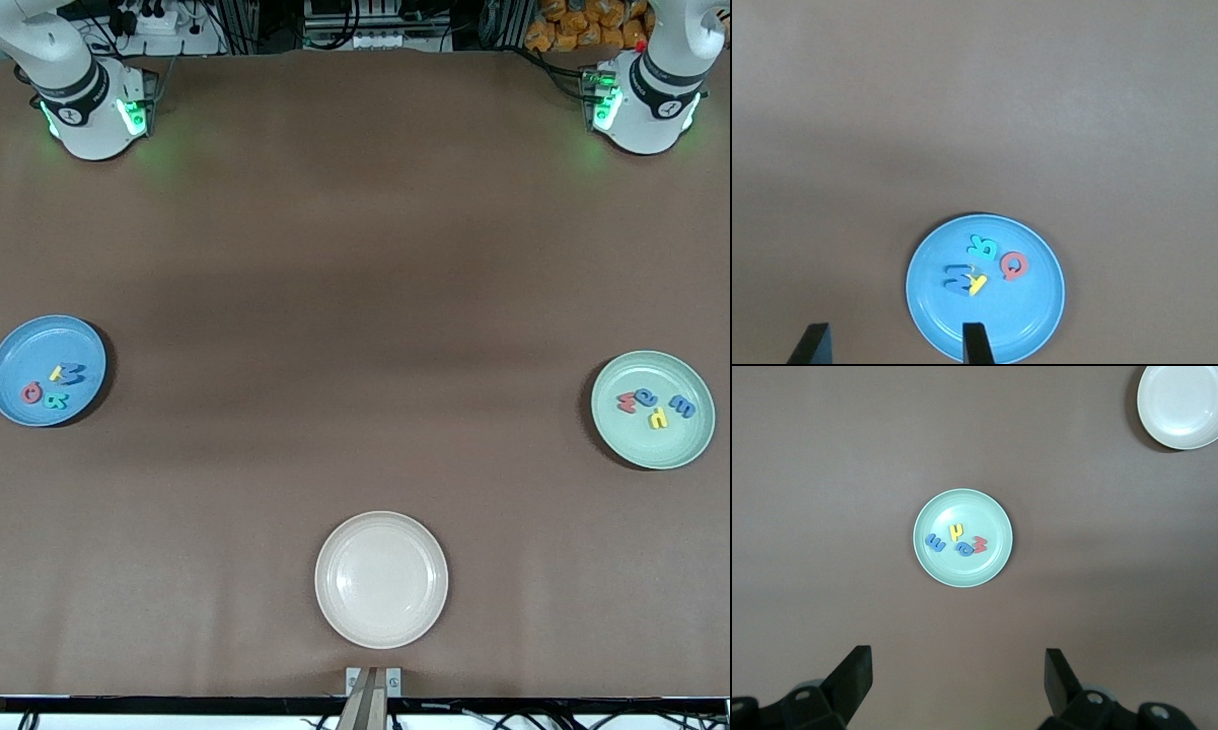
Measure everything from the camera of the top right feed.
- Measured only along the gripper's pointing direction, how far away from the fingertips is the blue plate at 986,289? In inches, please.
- 16.1 in
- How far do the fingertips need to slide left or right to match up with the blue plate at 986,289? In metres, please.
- Right 0.092 m
